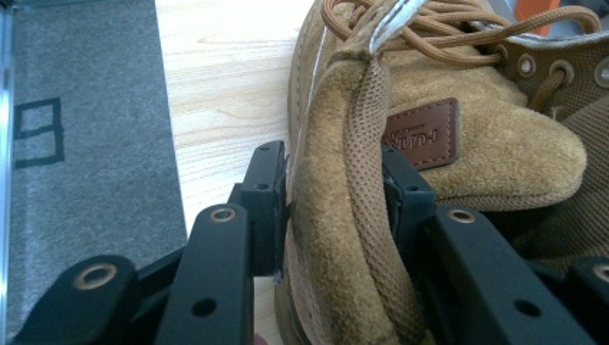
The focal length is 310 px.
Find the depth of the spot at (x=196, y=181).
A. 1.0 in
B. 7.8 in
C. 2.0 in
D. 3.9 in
B. 7.8 in
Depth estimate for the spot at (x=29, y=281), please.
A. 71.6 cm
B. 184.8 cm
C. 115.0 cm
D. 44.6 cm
A. 71.6 cm
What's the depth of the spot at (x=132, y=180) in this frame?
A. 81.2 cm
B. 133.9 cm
A. 81.2 cm
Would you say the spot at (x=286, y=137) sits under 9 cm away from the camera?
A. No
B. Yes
A. No
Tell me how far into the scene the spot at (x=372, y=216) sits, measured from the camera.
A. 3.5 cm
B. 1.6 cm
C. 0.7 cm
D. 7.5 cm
D. 7.5 cm
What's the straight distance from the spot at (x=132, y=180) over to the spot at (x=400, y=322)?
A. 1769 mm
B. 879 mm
B. 879 mm
